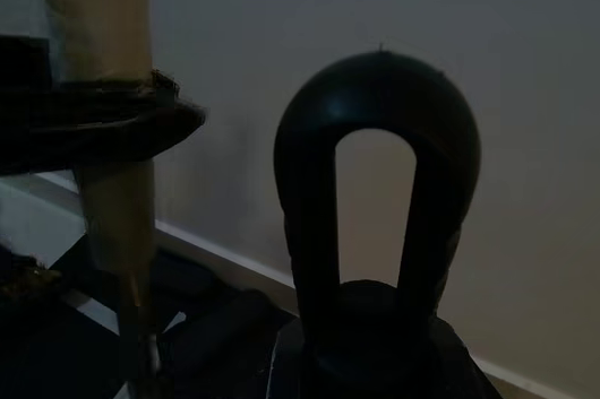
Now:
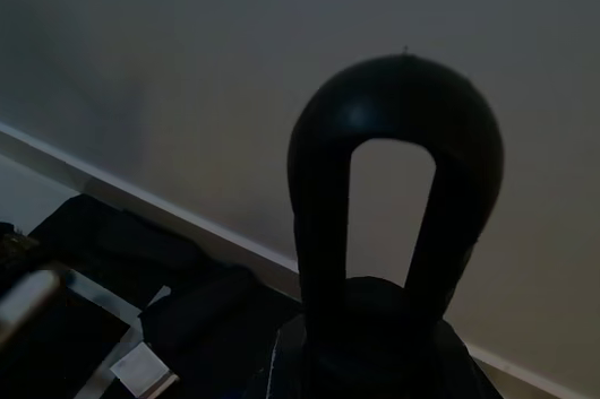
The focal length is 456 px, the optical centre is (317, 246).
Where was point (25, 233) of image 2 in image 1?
[47, 266]
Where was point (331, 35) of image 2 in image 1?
[328, 59]
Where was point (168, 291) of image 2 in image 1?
[183, 316]
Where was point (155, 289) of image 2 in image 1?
[171, 315]
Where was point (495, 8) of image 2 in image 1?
[481, 23]
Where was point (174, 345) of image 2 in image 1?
[190, 370]
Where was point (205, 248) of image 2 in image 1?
[219, 273]
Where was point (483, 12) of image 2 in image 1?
[471, 28]
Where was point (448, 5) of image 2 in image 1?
[437, 23]
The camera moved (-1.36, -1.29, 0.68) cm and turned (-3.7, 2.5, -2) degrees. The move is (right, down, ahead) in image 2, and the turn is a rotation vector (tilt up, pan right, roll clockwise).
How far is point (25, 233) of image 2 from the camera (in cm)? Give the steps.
In image 1: (47, 266)
Lens distortion: small
Corrected for the turn = (47, 266) rotated by (3.7, -2.5, 2) degrees = (19, 227)
Shift in x = 19 − 25 = -6 px, too small to triangulate
Estimated depth ≈ 82.3 cm
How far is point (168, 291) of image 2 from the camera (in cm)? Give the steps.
In image 1: (183, 316)
Lens distortion: small
Corrected for the turn = (183, 316) rotated by (3.7, -2.5, 2) degrees = (160, 282)
Shift in y = 282 − 291 = -9 px, too small to triangulate
Estimated depth ≈ 77.8 cm
